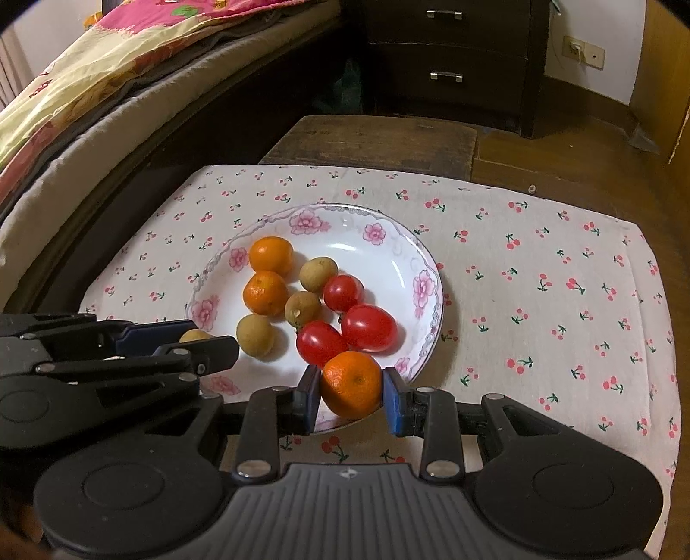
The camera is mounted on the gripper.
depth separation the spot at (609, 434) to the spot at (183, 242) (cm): 17
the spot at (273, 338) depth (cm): 22
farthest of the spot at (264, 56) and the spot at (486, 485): spot at (264, 56)
